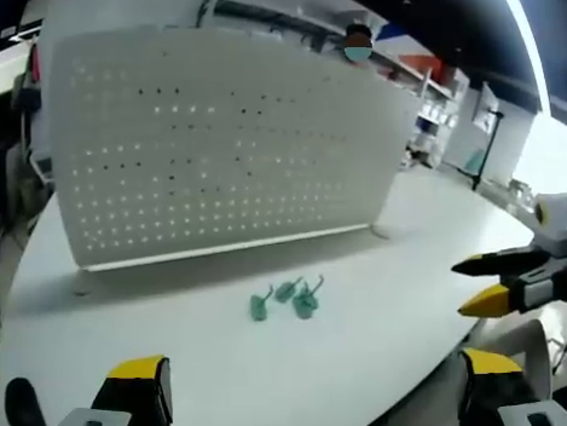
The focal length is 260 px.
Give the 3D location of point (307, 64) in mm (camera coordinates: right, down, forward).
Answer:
(32, -240, 366)

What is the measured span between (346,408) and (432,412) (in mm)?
140

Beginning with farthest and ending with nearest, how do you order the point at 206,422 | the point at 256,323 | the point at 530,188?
the point at 530,188 → the point at 256,323 → the point at 206,422

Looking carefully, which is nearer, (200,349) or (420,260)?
(200,349)

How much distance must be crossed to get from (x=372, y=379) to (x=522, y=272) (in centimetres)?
24.6

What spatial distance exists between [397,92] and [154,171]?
49.5cm

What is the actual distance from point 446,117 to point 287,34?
337.8cm

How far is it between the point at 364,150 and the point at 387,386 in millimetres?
452

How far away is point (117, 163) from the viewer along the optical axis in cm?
30.8

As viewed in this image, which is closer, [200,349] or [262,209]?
[200,349]

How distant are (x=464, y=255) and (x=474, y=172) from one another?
161.7cm

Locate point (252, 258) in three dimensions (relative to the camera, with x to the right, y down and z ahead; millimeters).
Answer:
(-60, 84, 476)

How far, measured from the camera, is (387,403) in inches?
9.72

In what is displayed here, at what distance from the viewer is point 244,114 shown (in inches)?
14.49

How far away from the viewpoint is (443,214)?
0.919 metres

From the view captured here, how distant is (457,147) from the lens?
417.0 cm

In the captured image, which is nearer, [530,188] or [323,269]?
[323,269]

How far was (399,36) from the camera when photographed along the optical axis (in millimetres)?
3057

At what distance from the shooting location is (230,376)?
0.264 metres

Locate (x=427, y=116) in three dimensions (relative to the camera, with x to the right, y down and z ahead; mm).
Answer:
(2374, -1704, 3662)

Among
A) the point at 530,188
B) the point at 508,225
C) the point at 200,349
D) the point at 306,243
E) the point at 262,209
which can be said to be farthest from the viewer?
the point at 530,188

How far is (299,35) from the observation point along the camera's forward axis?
2.449 meters

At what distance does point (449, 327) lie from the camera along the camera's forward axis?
37.8cm
